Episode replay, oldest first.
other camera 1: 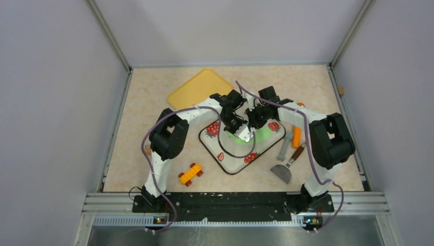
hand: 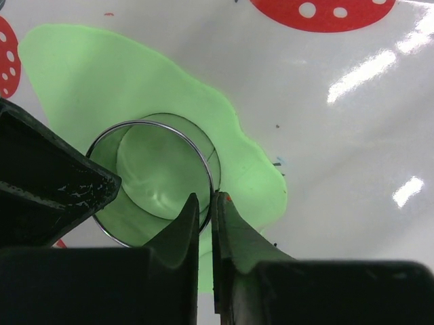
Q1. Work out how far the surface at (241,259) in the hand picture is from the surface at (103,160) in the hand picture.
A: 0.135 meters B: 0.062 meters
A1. A

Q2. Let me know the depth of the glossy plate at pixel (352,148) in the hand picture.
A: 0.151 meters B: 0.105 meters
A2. A

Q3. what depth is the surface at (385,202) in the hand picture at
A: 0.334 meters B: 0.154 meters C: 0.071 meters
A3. B

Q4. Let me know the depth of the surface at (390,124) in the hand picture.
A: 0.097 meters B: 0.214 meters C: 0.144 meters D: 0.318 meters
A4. C

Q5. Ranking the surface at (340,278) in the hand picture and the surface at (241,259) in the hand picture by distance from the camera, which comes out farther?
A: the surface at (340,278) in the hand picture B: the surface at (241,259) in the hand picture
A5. B

